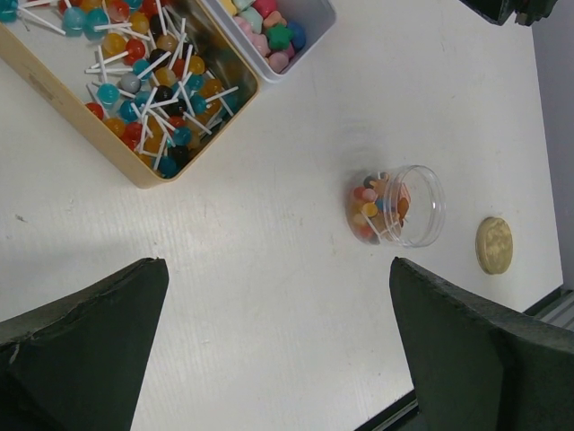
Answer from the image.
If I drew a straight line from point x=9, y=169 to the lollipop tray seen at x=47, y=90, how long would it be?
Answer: Approx. 5.6 centimetres.
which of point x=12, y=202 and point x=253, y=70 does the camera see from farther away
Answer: Point x=253, y=70.
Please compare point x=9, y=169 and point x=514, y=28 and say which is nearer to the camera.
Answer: Point x=9, y=169.
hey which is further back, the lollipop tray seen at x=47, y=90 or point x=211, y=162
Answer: Point x=211, y=162.
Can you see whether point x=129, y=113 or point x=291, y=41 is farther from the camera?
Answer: Point x=291, y=41.
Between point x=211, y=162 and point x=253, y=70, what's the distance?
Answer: Approx. 8.1 centimetres.
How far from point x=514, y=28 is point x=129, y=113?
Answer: Approx. 65.9 centimetres.
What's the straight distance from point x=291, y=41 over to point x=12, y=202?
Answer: Approx. 26.3 centimetres.
